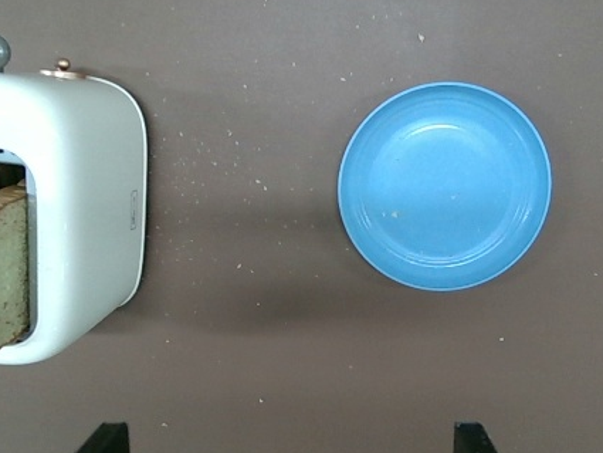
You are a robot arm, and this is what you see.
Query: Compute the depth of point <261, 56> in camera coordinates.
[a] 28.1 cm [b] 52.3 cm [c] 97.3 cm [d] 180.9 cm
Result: [b]
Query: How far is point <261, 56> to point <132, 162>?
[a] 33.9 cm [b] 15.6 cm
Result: [b]
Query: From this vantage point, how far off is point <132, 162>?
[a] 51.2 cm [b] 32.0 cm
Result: [a]
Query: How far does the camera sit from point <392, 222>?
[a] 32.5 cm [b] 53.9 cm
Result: [b]
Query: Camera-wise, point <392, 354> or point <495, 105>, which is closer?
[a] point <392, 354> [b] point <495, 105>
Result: [b]
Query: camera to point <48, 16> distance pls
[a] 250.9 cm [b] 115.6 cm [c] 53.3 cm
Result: [c]
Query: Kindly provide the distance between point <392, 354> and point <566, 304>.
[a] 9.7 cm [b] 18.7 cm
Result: [b]
